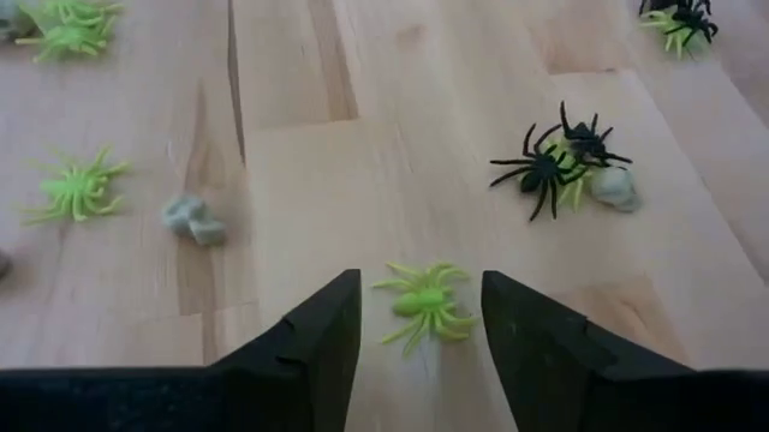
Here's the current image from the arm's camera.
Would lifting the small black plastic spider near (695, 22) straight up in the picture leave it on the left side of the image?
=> No
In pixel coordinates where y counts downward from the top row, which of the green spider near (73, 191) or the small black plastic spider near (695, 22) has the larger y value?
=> The green spider
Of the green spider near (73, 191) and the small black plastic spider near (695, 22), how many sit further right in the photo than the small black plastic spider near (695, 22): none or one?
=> None
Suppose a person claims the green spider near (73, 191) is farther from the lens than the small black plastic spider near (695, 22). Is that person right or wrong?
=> Wrong
